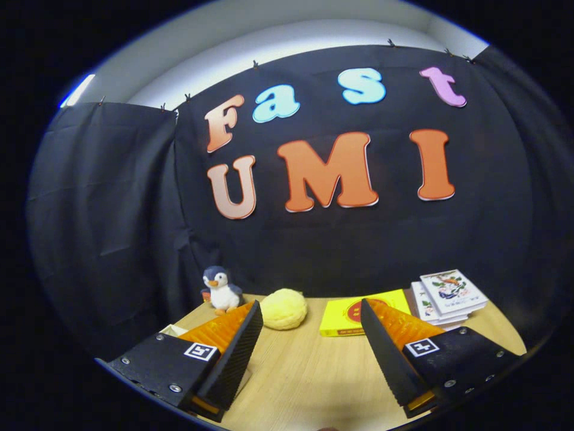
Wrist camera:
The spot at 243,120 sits 78.9 centimeters from the camera.
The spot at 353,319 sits 44.8 centimeters from the camera.
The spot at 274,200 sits 77.9 centimeters from the camera.
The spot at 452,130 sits 44.1 centimeters from the camera.
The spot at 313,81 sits 62.2 centimeters from the camera.
